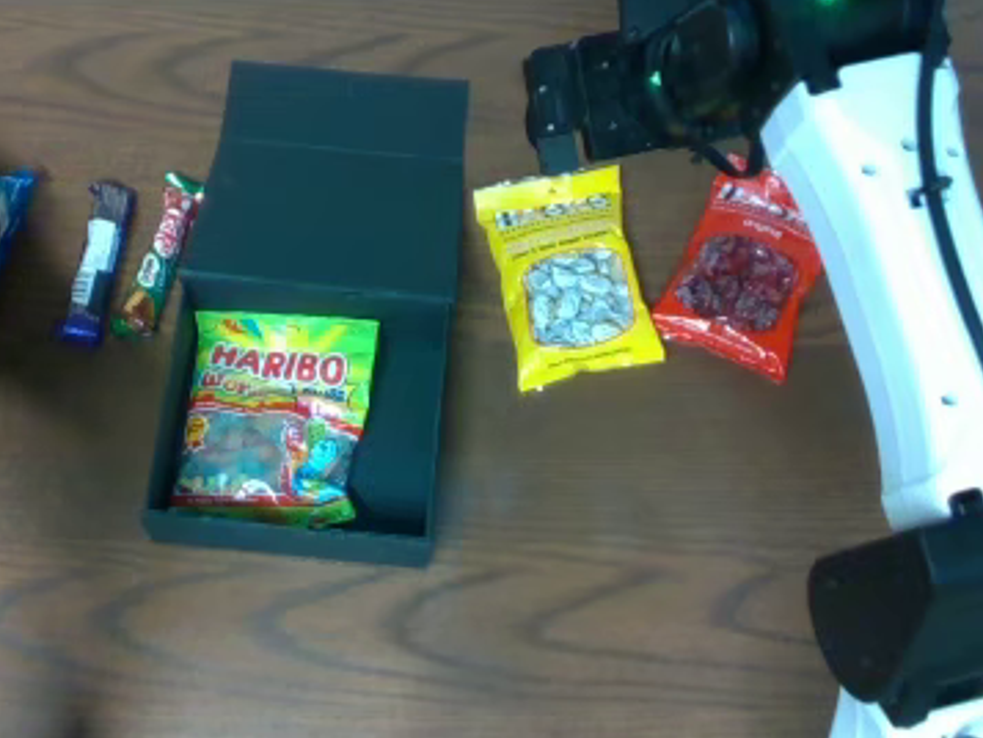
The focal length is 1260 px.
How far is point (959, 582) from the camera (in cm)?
44.3
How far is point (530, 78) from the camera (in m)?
0.684
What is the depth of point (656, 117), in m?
0.652
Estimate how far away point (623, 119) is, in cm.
67.1
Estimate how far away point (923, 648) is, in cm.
47.5
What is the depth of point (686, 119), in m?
0.632
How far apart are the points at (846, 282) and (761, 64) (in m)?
0.095
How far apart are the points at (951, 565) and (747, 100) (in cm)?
21.1
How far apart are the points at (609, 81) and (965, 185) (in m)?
0.231
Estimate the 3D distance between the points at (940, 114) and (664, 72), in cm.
16.3
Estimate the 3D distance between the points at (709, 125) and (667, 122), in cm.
2.4
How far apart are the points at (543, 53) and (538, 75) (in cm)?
1.2
